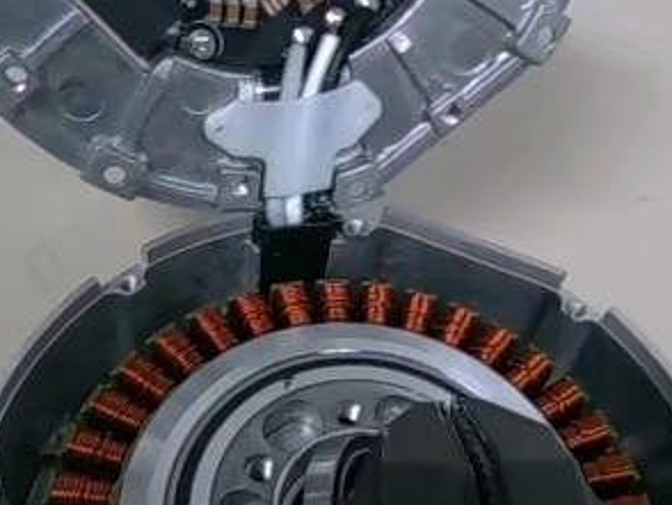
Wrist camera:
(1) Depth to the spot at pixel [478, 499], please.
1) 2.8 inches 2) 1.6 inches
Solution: 1) 2.8 inches
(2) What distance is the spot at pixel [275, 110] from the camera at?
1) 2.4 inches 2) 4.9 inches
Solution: 2) 4.9 inches
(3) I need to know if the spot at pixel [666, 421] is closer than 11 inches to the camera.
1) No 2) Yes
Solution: 2) Yes
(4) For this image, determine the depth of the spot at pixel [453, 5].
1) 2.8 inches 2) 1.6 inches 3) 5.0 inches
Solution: 3) 5.0 inches
